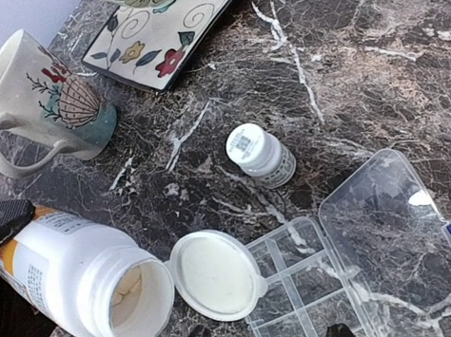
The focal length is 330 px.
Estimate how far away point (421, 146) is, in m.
0.198
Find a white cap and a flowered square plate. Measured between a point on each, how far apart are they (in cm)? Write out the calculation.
White cap: pixel (215, 272), depth ≈ 12.3 cm
Flowered square plate: pixel (143, 46), depth ≈ 33.8 cm
Offset in the image plane ≈ 22.5 cm
Depth offset = 33.8 − 12.3 = 21.5 cm
Total distance = √(offset in the image plane² + depth offset²) = √(22.5² + 21.5²) = 31.1 cm
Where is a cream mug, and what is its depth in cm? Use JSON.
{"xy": [29, 95], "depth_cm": 21.8}
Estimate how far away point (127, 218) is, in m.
0.270
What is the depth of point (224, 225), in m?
0.233
